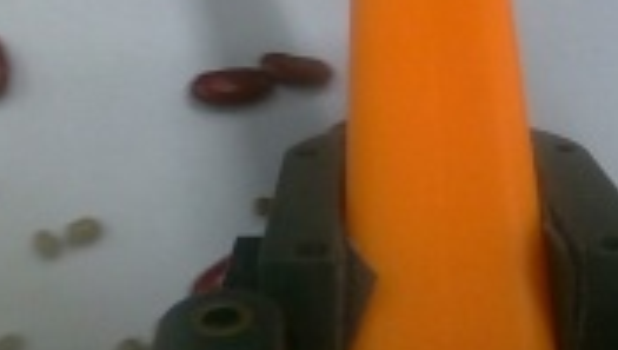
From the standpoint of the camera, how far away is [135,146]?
15.4cm

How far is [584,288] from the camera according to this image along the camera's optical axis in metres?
0.074

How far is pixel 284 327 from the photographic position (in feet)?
0.252

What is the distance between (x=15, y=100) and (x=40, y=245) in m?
0.032

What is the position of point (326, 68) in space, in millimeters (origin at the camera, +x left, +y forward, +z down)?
(-4, 170, -24)

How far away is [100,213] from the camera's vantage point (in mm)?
146

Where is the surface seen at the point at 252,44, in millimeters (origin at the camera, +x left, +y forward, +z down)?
(12, 172, -29)

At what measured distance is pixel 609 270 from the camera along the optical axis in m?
0.073

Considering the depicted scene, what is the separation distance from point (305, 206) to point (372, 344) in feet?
0.056

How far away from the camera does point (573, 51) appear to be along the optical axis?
7.47 inches

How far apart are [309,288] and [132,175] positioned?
0.083 meters

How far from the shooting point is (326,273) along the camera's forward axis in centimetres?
7.6

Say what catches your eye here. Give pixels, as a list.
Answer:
- brush [436, 83]

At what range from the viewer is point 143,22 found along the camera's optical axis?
16.9cm

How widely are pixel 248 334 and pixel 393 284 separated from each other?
0.058 feet
